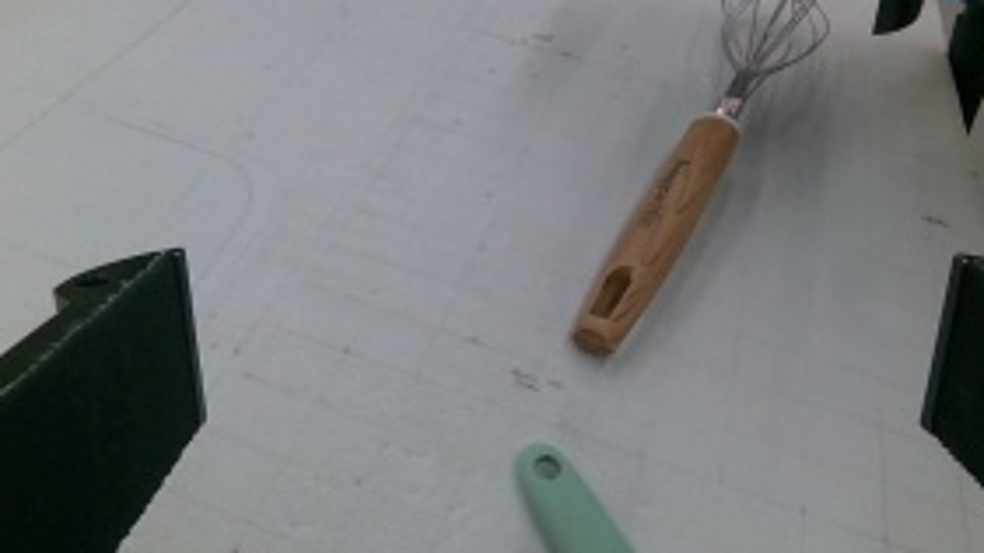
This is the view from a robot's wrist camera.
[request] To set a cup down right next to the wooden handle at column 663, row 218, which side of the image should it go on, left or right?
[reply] right
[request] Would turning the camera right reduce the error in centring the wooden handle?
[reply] yes
